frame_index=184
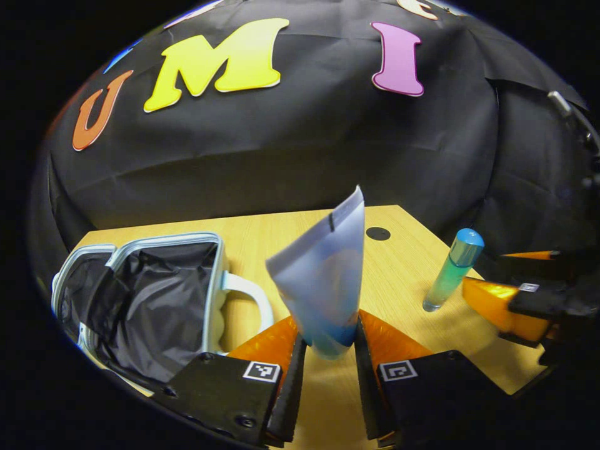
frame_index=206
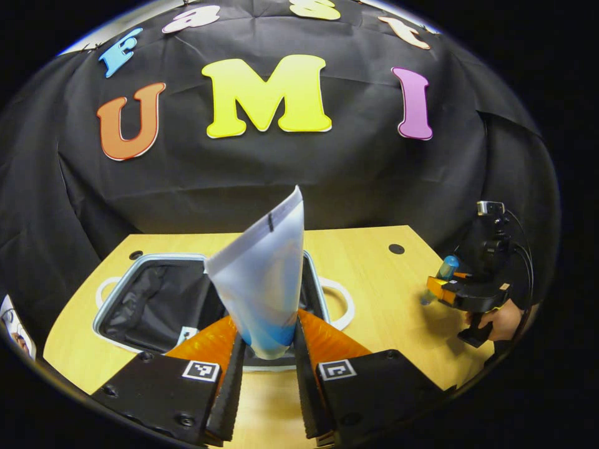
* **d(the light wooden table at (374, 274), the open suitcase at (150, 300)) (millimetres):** 531
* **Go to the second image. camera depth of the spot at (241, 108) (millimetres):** 433
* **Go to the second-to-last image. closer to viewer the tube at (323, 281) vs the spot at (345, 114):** tube at (323, 281)
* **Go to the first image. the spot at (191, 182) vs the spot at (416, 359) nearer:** spot at (416, 359)
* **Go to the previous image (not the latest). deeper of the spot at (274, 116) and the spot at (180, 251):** spot at (274, 116)
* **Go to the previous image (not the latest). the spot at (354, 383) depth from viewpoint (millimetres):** 147
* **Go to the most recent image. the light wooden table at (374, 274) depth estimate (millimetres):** 481
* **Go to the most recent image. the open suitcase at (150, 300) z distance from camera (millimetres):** 297
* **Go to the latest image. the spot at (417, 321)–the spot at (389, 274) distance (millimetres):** 169
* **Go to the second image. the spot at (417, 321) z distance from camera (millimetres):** 340
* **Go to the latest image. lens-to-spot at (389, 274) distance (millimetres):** 481
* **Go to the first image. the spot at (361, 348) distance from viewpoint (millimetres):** 84
